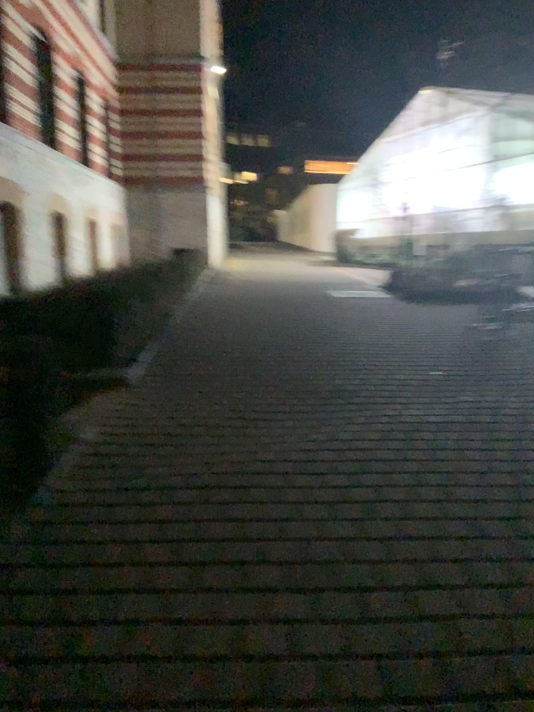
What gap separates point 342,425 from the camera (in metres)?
4.55

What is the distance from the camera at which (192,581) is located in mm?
2496

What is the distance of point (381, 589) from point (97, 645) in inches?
44.7

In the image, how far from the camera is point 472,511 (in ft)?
10.3

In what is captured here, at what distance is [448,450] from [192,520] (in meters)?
1.91

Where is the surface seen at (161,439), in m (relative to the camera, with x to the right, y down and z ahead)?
(-0.75, 0.65, 4.24)

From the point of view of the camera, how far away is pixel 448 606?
2.36 meters

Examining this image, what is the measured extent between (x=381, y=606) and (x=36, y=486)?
2.06 metres

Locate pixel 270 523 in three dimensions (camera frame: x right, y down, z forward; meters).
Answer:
(0.02, 0.89, 3.02)

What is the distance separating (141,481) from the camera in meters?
3.52

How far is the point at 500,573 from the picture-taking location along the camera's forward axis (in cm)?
260

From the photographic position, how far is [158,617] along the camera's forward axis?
226 cm

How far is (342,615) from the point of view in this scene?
7.55 ft

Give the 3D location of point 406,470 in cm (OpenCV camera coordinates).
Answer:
(87, 76, 369)

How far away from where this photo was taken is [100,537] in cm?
285

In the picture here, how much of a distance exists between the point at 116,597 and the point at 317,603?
31.6 inches
